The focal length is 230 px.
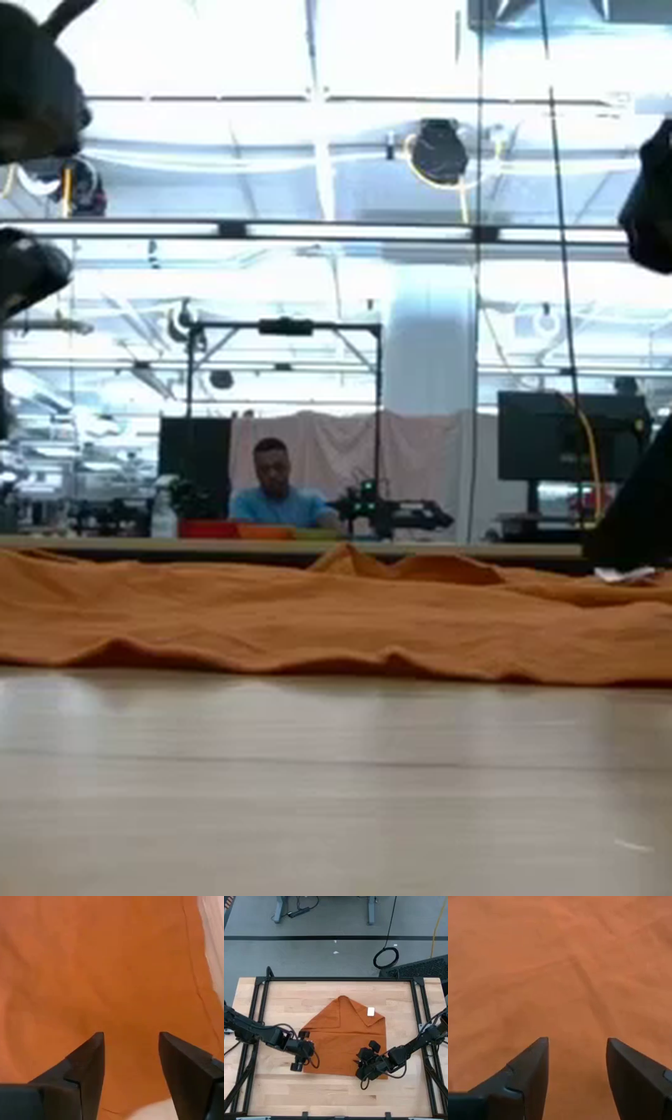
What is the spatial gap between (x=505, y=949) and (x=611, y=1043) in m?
0.118

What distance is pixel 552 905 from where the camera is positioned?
0.194m

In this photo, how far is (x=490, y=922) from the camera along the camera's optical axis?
0.630 ft

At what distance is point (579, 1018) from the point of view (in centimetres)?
14.6

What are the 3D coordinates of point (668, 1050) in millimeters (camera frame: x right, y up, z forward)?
(62, -25, 132)

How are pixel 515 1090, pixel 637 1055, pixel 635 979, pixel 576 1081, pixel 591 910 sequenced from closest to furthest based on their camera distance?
1. pixel 515 1090
2. pixel 637 1055
3. pixel 576 1081
4. pixel 635 979
5. pixel 591 910

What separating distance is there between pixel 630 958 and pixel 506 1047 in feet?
0.342

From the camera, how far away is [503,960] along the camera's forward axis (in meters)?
0.173

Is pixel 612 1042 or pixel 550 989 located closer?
pixel 612 1042

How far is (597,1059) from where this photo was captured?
0.134 metres

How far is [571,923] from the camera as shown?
182 mm

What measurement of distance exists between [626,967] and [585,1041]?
0.198 feet

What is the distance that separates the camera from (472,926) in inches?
7.56

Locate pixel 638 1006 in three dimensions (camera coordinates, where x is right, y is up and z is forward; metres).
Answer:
(0.050, 0.001, 0.145)

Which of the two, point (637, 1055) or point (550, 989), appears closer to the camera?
point (637, 1055)

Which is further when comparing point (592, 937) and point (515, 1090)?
point (592, 937)

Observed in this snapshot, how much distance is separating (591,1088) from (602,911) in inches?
5.43

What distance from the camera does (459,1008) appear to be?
0.157 meters

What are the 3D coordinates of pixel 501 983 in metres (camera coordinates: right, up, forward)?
(-0.042, 0.018, 0.164)

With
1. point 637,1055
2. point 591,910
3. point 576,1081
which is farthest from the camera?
point 591,910

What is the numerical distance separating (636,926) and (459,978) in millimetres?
140

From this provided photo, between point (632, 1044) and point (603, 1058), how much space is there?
0.019 m

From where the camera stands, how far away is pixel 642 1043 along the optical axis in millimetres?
135
